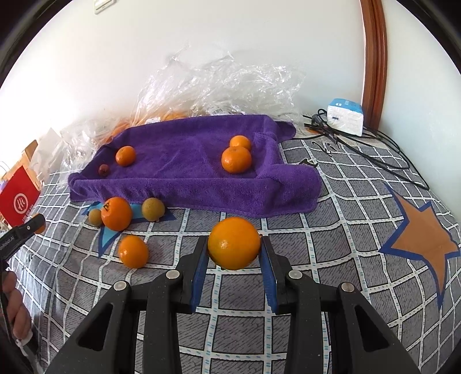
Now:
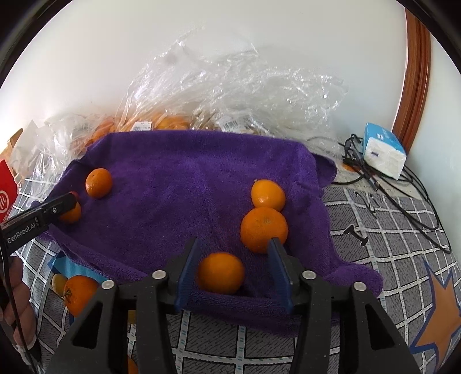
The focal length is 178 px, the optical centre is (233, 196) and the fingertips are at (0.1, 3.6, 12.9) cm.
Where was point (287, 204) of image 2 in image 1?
[252, 147]
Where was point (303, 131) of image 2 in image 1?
[274, 110]
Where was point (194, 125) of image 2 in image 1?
[191, 115]
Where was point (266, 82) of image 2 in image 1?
[241, 78]
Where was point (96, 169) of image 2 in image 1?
[123, 147]
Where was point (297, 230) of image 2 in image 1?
[258, 159]
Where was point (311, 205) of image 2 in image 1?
[267, 143]
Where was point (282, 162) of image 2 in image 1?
[254, 129]
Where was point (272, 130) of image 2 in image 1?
[248, 111]
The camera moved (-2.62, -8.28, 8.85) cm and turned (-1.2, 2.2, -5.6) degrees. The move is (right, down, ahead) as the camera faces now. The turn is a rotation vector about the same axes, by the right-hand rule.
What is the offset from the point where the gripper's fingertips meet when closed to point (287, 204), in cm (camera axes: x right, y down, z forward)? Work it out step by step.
Same point in image 1: (252, 147)
Lens distortion: small
Corrected for the turn = (252, 147) rotated by (1.2, -2.2, 5.6) degrees = (250, 145)
Shift in y = 145 - 204 = -59 px
Pixels from centre = 145 - 196 = -51 px
Depth = (focal length * move down - pixels from centre * move ahead) / shift = (178 * (-8.28) - (-51) * 8.85) / (-59) = (-1473.84 - (-451.35)) / (-59) = -1022.49 / (-59) = 17.3 cm
Right of the camera ~ 5.4 cm
Down from the camera ~ 0.9 cm
From the fingertips = (right, down, depth) - fingertips = (5.4, 0.9, 17.3) - (0.1, 3.6, 12.9) = (5.3, -2.7, 4.4) cm
Is that point where the fingertips would close? no
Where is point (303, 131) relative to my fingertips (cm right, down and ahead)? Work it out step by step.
Same point in image 1: (274, 110)
Lens distortion: too large to triangulate
Estimated depth ~ 29.0 cm
Right of the camera ~ 12.6 cm
Down from the camera ~ -11.8 cm
From the fingertips = (right, down, depth) - fingertips = (12.6, -11.8, 29.0) - (0.1, 3.6, 12.9) = (12.5, -15.4, 16.1) cm
Is that point where the fingertips would close? no
